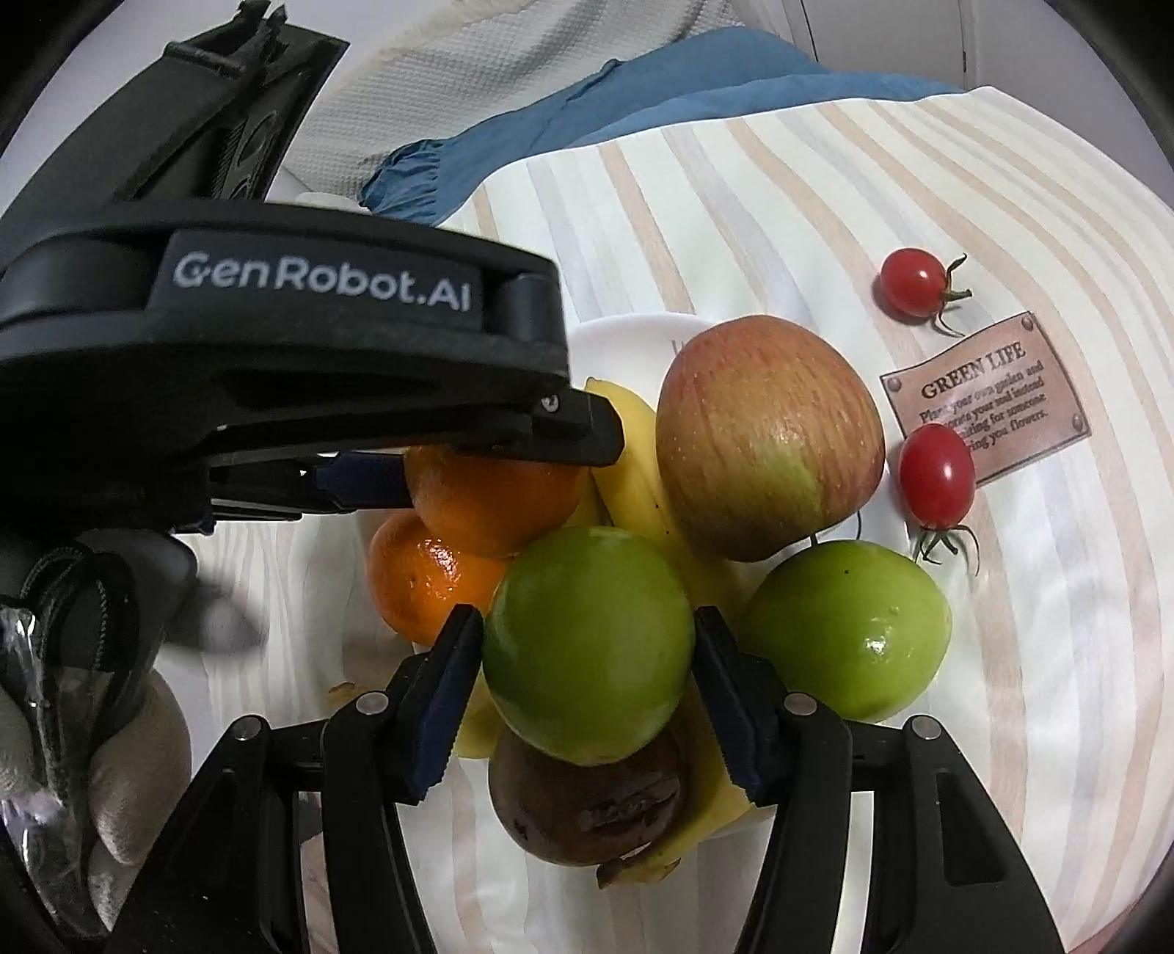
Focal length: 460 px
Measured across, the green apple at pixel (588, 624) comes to 45 millimeters.
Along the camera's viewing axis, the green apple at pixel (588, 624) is 87 millimeters out.
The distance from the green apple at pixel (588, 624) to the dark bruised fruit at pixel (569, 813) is 54 millimeters.
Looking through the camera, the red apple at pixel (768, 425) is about 89 millimeters away.
